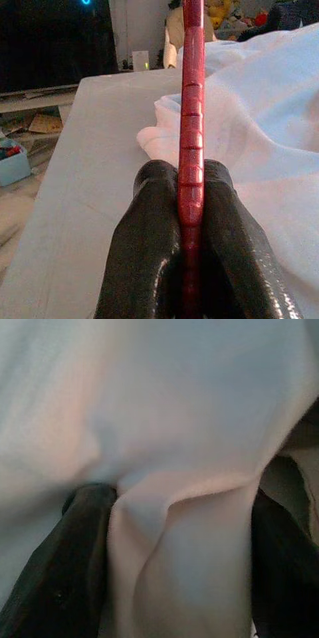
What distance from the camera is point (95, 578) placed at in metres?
0.062

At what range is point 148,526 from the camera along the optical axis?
0.070 m

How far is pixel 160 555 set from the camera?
0.070 meters

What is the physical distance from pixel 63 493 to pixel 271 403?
64mm

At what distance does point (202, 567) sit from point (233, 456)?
0.029m

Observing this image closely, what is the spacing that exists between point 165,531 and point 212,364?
4.8 cm

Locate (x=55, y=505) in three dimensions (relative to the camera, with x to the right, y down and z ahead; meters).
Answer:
(-0.033, 0.009, 0.084)

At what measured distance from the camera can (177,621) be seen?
2.62 inches

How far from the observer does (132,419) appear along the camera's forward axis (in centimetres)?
8.1

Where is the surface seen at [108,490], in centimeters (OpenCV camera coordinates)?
(-1.5, 0.4, 7.9)

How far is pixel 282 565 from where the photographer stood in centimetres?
6.2

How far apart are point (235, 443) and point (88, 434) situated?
4.2 cm

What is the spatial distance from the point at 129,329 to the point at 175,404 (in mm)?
26

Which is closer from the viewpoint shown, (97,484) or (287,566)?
(287,566)

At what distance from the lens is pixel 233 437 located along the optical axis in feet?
0.232

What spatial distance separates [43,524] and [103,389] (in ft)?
0.152

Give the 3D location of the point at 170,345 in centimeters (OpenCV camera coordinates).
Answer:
(0.3, -3.9, 7.8)

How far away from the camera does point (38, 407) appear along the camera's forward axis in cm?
7.5

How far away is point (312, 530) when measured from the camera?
0.274ft
